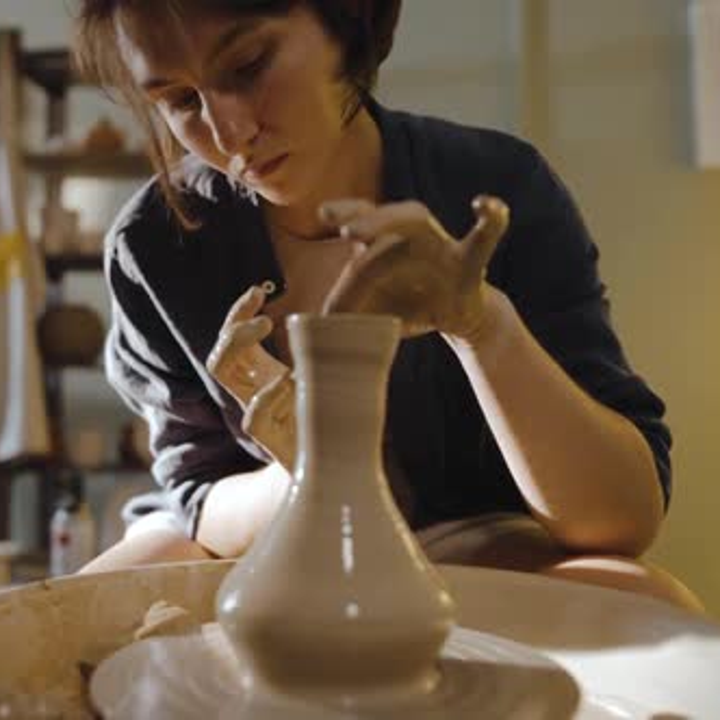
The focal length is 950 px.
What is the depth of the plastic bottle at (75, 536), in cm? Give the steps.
Endpoints: (71, 496), (70, 574)
Actual size ≈ 15.0 cm
Apparent size = √((71 − 70)² + (574 − 496)²) = 78 px
Depth = focal length × actual size ÷ apparent size = 950 × 15.0 ÷ 78 = 182.7 cm
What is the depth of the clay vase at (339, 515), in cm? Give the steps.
Endpoints: (334, 314), (334, 697)
Actual size ≈ 16.8 cm
Apparent size = 697 − 314 = 383 px
Depth = focal length × actual size ÷ apparent size = 950 × 16.8 ÷ 383 = 41.7 cm
